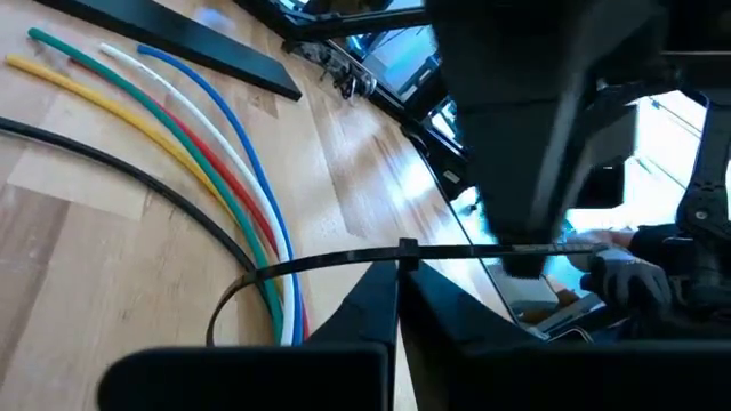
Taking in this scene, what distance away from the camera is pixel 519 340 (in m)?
0.06

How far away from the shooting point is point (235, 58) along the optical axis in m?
0.32

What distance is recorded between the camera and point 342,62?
512 millimetres

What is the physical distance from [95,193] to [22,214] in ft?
0.09

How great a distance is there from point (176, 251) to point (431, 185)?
394 mm

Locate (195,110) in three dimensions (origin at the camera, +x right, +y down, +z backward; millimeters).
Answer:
(-108, -62, -229)

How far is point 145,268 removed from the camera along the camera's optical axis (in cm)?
14.5

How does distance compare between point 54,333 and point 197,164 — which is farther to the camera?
point 197,164

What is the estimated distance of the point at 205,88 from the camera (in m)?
0.25

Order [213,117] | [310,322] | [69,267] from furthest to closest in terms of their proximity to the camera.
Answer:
[213,117] > [310,322] > [69,267]

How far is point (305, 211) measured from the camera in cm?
25.2

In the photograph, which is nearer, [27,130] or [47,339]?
[47,339]

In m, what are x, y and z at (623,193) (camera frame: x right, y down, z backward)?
(0.125, -0.008, -0.179)

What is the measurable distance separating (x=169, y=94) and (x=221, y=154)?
0.167 feet

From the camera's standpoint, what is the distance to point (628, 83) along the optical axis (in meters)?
0.13

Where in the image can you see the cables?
[246,195]

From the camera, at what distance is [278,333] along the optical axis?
0.17 m

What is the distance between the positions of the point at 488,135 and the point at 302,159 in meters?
0.22
